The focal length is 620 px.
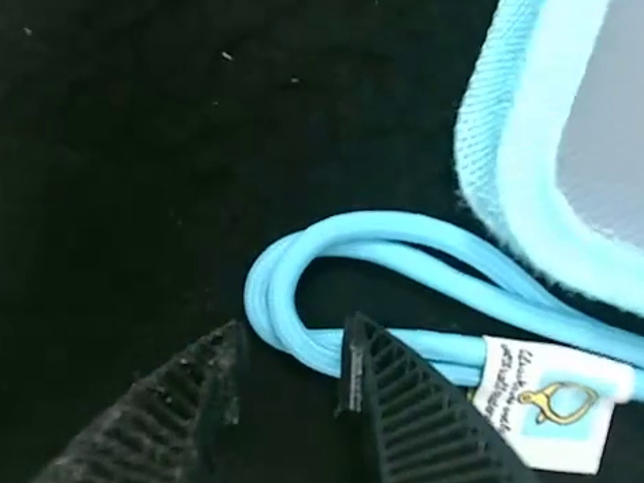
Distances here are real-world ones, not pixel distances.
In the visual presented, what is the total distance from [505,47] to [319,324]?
6.7 centimetres

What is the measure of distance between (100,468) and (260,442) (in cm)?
4.8

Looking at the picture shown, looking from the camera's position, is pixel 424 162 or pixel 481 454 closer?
pixel 481 454

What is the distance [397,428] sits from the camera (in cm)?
9.8

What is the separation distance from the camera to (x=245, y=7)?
0.412 feet

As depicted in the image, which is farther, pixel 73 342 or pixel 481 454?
pixel 73 342

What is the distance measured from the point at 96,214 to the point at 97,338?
0.085 ft

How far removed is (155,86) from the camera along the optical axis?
12.6 cm

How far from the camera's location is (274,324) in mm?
125

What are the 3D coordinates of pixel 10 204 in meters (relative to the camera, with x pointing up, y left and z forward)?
(0.008, 0.064, 0.126)

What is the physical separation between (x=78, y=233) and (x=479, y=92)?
8.6cm

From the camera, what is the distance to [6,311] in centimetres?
12.7

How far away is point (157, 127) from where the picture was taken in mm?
126

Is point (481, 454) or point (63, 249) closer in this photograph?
point (481, 454)

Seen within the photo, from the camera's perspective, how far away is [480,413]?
0.325 feet

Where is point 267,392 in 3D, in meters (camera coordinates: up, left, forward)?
(-0.032, 0.012, 0.130)

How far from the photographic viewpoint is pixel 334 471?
0.432ft

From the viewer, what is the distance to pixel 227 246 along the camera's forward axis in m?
0.128

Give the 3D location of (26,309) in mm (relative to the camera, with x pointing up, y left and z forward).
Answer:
(-14, 61, 127)

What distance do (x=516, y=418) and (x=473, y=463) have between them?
0.144ft

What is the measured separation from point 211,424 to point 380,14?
85 mm
